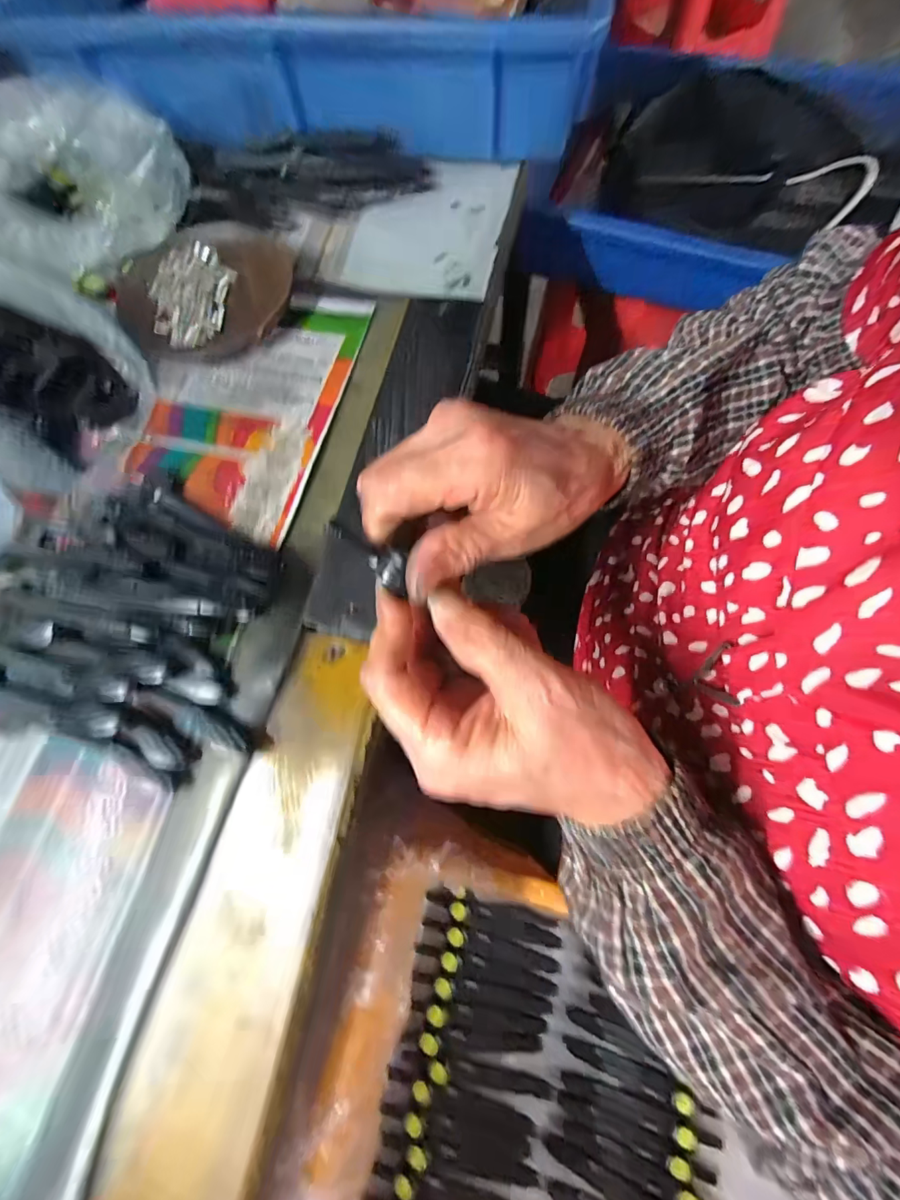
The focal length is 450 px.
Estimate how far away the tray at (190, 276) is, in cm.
30.8
